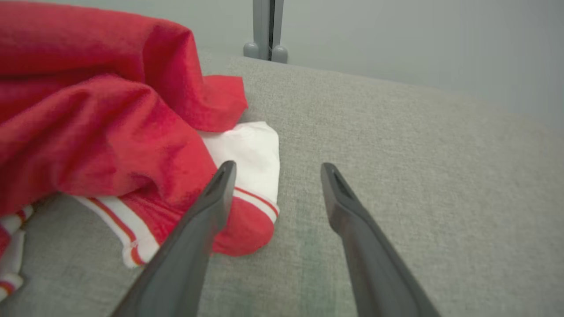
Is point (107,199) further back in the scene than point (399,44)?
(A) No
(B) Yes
A
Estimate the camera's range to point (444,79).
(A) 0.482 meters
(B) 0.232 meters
A
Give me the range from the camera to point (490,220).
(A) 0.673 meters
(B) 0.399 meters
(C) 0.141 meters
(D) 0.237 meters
C
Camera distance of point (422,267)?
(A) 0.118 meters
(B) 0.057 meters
A
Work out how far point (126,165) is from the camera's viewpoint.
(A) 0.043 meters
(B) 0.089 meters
B
